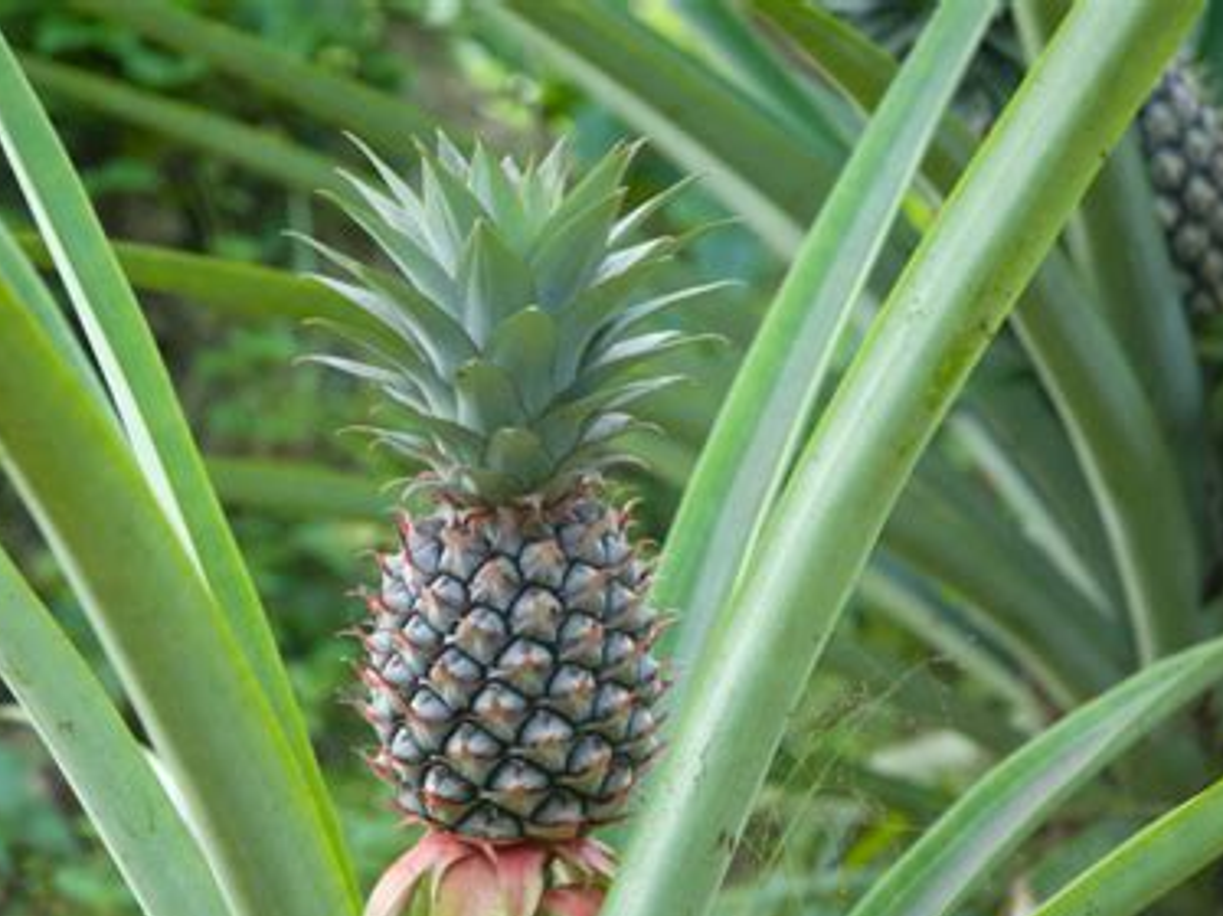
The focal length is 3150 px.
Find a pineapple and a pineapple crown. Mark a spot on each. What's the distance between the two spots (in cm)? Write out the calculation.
Pineapple: pixel (508, 528), depth ≈ 122.0 cm
Pineapple crown: pixel (505, 315), depth ≈ 120.8 cm
Difference in the image plane ≈ 8.2 cm
Depth difference = 122.0 - 120.8 = 1.2 cm
Distance = sqrt(difference in the image plane^2 + depth difference^2) = sqrt(8.2^2 + 1.2^2) = 8.3 cm
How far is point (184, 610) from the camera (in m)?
1.003
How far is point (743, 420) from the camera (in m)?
1.286
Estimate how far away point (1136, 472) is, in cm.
168.0
